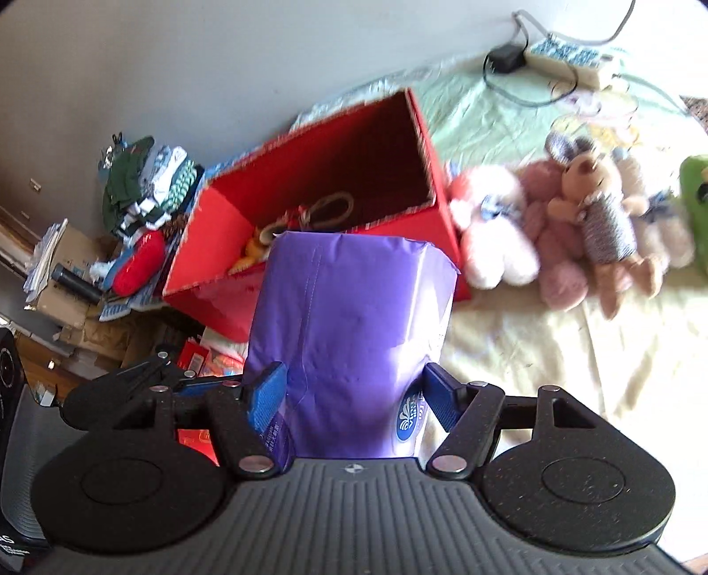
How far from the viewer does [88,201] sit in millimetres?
1090

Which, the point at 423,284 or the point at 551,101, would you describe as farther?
the point at 551,101

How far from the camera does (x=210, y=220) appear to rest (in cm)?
38.1

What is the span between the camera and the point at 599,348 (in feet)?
0.731

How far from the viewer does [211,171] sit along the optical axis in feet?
2.567

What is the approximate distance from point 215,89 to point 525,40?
2.327 feet

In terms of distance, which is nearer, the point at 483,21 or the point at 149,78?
the point at 483,21

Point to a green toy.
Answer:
(694, 208)

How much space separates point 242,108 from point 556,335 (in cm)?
81.5

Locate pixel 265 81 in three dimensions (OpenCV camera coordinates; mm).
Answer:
(-209, -479, 633)

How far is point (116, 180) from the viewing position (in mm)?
606

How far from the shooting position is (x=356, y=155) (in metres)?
0.379

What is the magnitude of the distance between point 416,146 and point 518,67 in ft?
1.059

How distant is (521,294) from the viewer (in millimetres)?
282

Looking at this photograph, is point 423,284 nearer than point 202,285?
Yes

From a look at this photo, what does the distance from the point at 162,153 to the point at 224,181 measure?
0.451 metres

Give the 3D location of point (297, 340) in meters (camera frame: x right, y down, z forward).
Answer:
(-0.024, 0.021, 0.130)

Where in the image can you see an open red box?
(390, 229)

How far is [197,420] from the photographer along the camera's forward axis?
0.258 ft
